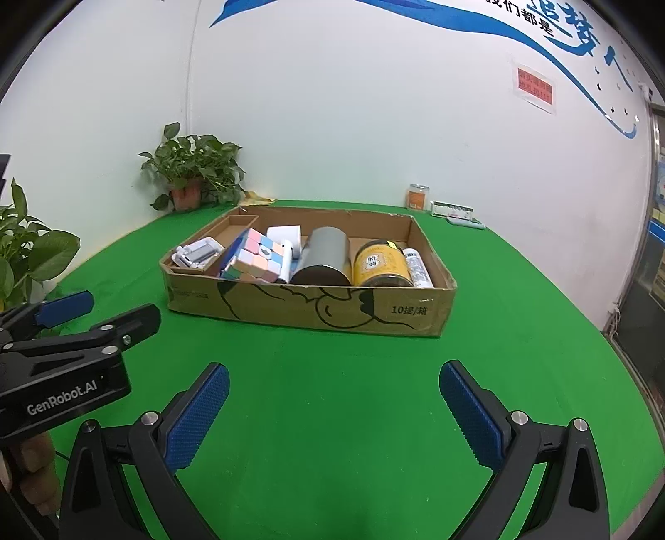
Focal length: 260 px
Question: depth check: pixel column 121, row 217 beyond pixel column 269, row 141? Yes or no?
Answer: No

Question: Which is at less depth: pixel column 265, row 256 or pixel column 264, row 134?
Answer: pixel column 265, row 256

Question: Pixel column 330, row 499 vs pixel column 527, row 254: is the first one farther from the camera? Yes or no?
Answer: No

Question: How far off is pixel column 536, row 200 from pixel column 527, row 254, in centimeters? Just the number.
Answer: 29.6

Question: How far is pixel column 536, row 200 from me, looking through this camera, in centimeters? Just the number.
Answer: 90.9

